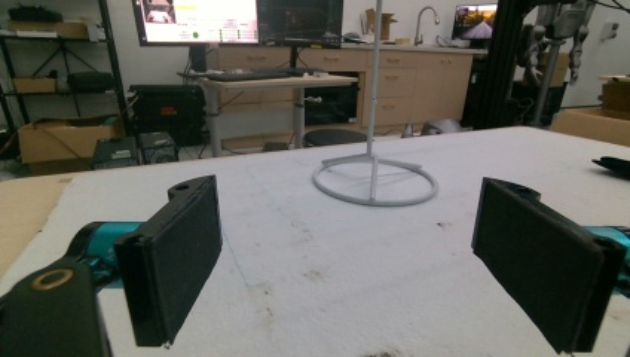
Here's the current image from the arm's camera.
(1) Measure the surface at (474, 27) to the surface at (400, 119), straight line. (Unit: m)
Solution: 1.280 m
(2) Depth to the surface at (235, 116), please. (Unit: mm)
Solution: 1885 mm
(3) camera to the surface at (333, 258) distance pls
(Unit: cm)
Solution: 23.3 cm
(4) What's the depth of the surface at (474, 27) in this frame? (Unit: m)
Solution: 3.128 m
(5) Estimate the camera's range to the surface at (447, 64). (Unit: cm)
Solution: 285.1 cm
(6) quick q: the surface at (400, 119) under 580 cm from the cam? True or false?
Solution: true
